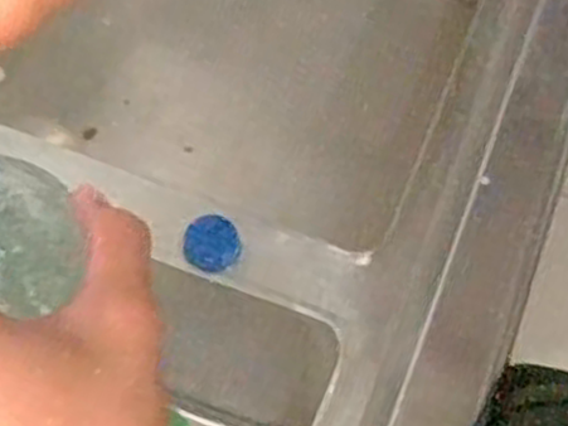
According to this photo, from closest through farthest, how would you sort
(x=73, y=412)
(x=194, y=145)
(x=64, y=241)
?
(x=73, y=412) → (x=64, y=241) → (x=194, y=145)

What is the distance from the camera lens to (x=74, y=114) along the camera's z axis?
3.165 ft

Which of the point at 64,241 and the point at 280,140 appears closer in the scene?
the point at 64,241

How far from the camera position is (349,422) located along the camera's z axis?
1.713ft

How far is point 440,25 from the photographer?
41.67 inches

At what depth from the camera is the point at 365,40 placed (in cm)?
105.9

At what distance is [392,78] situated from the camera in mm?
1057

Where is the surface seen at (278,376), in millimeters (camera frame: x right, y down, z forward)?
(-4, 136, 789)

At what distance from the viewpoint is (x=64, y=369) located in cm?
26.7

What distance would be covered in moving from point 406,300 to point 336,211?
439mm

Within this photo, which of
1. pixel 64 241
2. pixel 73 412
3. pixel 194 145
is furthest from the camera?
pixel 194 145

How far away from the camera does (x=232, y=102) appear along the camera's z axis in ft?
3.33

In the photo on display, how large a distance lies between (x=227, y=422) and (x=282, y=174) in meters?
0.30

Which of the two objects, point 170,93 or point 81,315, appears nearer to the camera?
point 81,315

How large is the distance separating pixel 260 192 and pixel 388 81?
0.672 feet

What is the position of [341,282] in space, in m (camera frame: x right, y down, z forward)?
(0.035, 0.042, 0.561)

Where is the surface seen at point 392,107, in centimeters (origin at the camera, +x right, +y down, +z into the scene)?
(12.1, -11.8, 104.8)

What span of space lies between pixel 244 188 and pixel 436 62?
0.887 feet

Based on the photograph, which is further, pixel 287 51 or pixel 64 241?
pixel 287 51

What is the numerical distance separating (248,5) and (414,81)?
202 millimetres

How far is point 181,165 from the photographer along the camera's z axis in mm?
967

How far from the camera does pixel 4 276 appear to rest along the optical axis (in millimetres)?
283

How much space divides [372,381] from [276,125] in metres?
0.53
